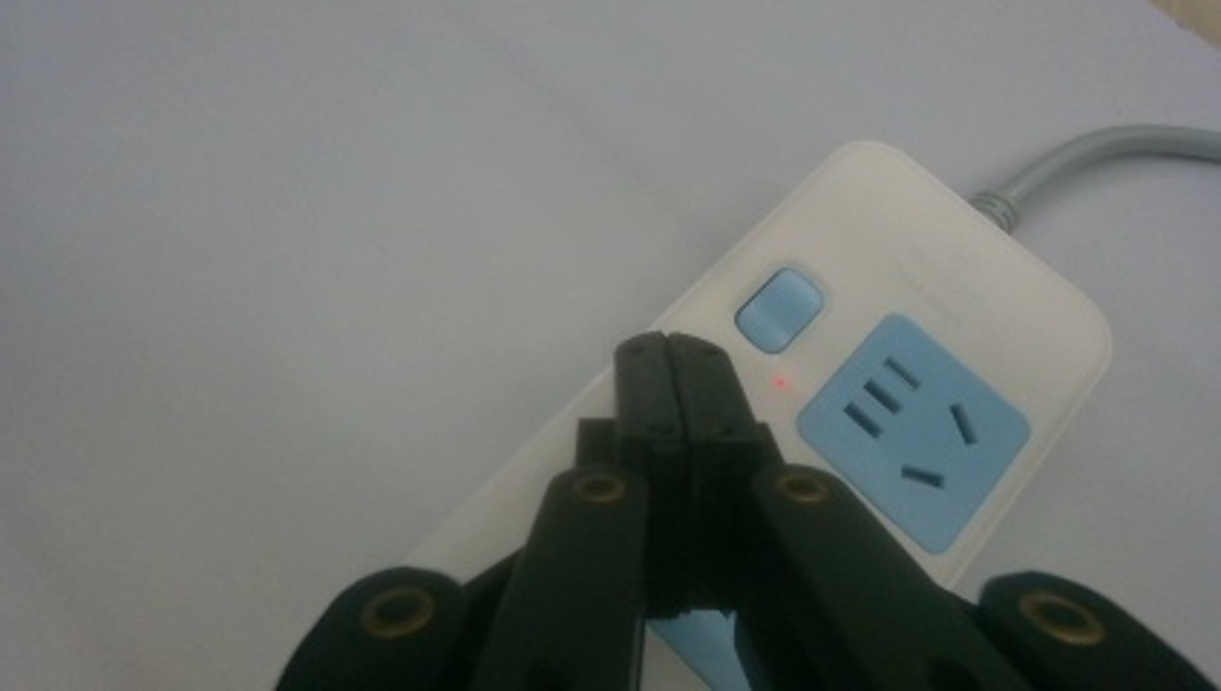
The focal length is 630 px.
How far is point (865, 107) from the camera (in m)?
0.176
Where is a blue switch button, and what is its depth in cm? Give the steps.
Pixel: (778, 303)
Edges: (758, 289), (799, 330)
Size in the image = sqrt((799 - 758)**2 + (330 - 289)**2) = 58 px
Actual size ~ 1.1 cm
Distance = focal length * actual size / size in the image = 630 * 1.1 / 58 = 11.9 cm
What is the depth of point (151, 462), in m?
0.130
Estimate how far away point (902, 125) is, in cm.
17.5
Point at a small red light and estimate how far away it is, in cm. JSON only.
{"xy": [778, 384], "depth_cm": 11.7}
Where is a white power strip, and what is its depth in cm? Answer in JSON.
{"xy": [897, 289], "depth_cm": 12.5}
